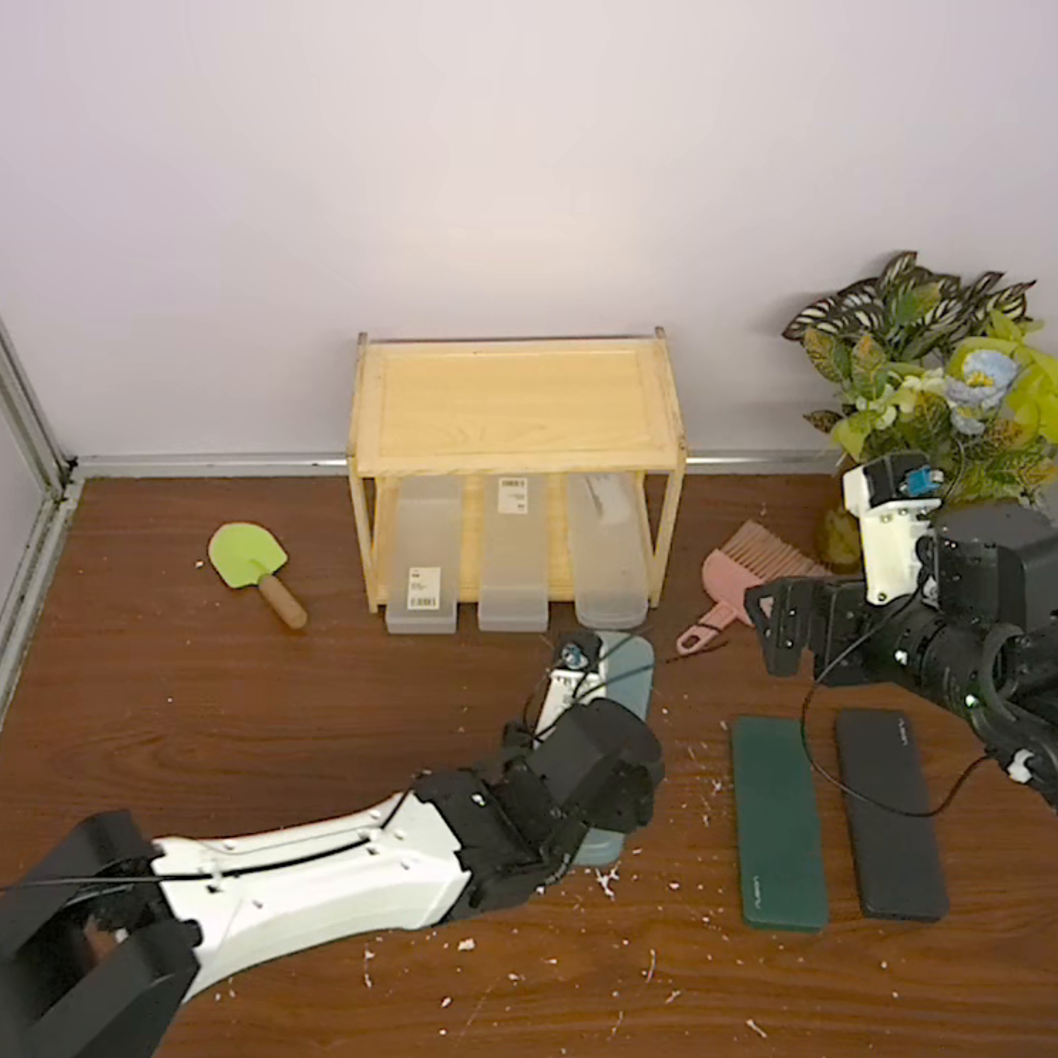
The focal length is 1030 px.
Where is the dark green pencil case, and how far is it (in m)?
(779, 843), 0.903 m
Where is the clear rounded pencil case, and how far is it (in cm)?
(607, 514), 114.6 cm
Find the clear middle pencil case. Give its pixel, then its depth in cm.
(513, 513), 113.4 cm
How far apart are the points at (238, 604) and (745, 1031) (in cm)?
64.4
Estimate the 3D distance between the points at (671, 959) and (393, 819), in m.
0.402
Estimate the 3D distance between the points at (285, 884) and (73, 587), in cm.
73.5
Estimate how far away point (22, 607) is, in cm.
116.6
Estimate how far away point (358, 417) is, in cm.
96.7
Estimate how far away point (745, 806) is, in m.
0.930
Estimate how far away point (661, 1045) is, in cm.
82.3
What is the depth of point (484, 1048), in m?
0.824
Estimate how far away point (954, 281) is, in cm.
102.5
